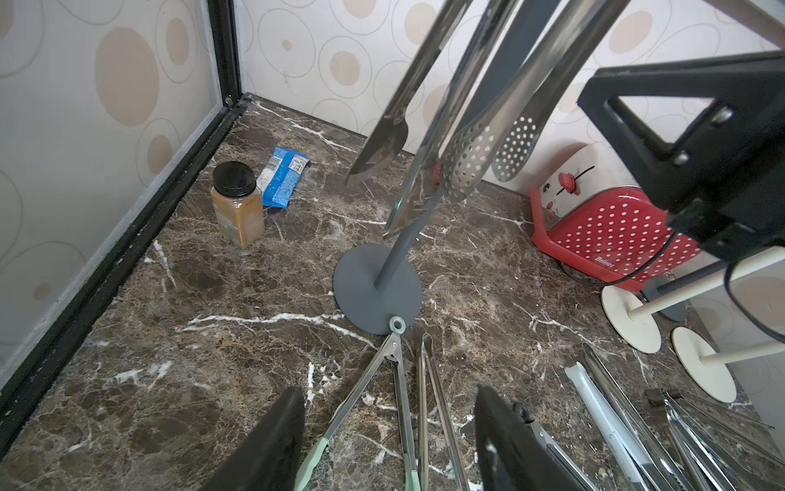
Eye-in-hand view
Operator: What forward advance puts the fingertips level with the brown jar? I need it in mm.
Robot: 233 millimetres
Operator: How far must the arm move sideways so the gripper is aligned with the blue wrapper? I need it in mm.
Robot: 180 millimetres left
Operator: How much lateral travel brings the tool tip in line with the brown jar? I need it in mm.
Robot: 170 millimetres left
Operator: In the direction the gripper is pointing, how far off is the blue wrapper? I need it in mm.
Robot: 372 millimetres
